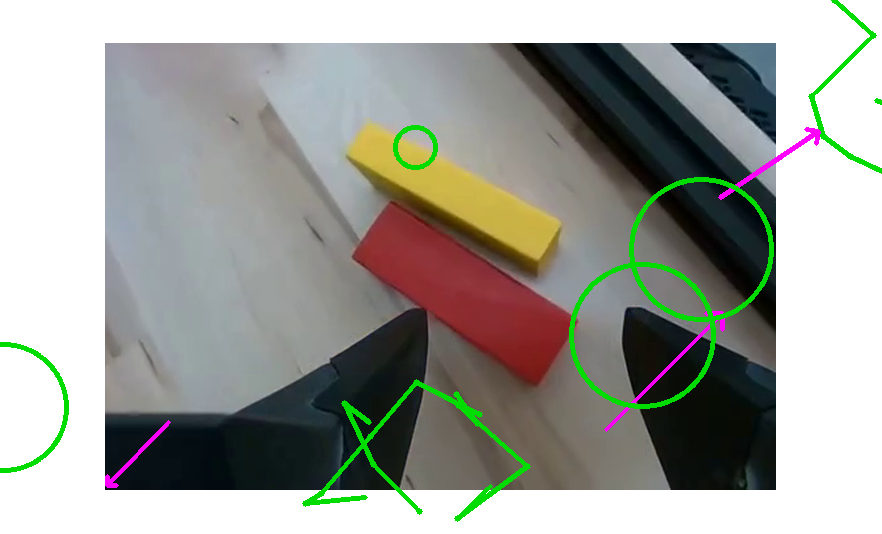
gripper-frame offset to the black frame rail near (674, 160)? Relative to the jaws and in their own frame, the black frame rail near (674, 160) is 5.2 cm right, 3.6 cm up and 4.5 cm forward.
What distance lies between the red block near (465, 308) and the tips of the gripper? The Euclidean distance from the gripper fingertips to the red block near (465, 308) is 3.2 cm.
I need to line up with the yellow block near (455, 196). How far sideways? The lateral offset of the yellow block near (455, 196) from the gripper fingertips is 1.9 cm left.
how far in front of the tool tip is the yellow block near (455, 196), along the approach Along the gripper's pointing direction, the yellow block near (455, 196) lies ahead of the fingertips by 3.7 cm.
